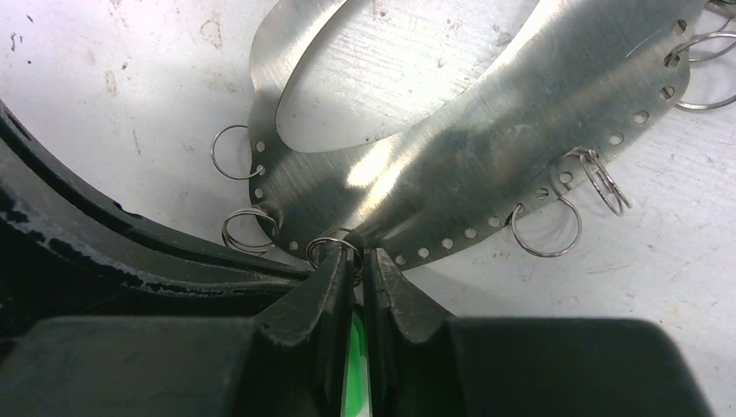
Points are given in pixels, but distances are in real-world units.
Distance from point 70,30 to point 377,146? Reply in plain English.
They're about 0.160 m apart.
What is the Euclidean distance between point 240,109 and point 167,95? Reply in plain English.
Best guess: 0.038 m.
What's the range from the camera to point 193,306? Reply in plain English.
The depth is 0.095 m.
Based on this photo, what's the distance between point 660,116 and point 692,66? Reply in plain English.
Straight line: 0.018 m.
Camera-to-point 70,30 range? Reply in plain English.
Roughly 0.178 m from the viewpoint.
Quick one: depth of point 377,146? Reply in plain English.
It's about 0.147 m away.
